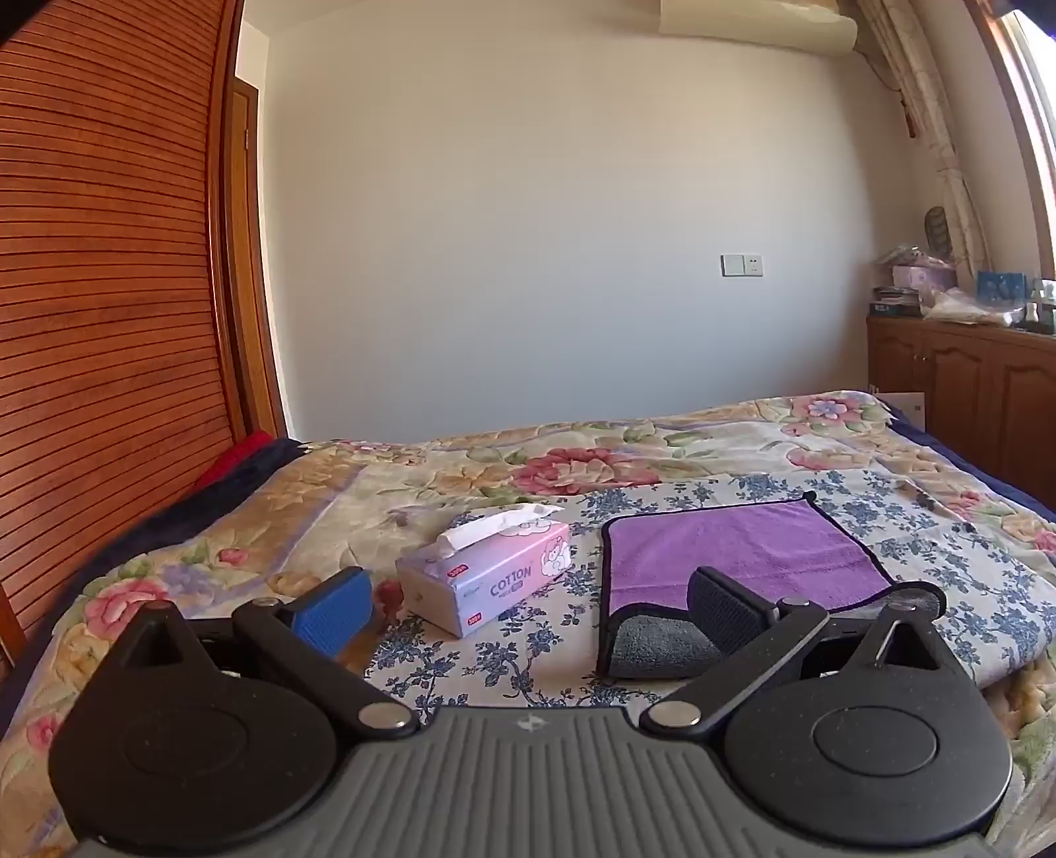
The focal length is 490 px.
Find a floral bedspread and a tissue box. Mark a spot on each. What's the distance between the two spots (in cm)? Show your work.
Floral bedspread: pixel (354, 501), depth: about 79.5 cm
Tissue box: pixel (463, 591), depth: about 39.7 cm
Difference in the image plane: about 24.8 cm
Depth difference = 79.5 - 39.7 = 39.8 cm
Distance = sqrt(difference in the image plane^2 + depth difference^2) = sqrt(24.8^2 + 39.8^2) = 46.9 cm
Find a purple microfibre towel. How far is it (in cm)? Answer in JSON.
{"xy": [779, 549], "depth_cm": 47.4}
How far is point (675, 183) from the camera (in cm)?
161.2
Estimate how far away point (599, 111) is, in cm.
154.9
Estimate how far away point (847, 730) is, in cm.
5.1
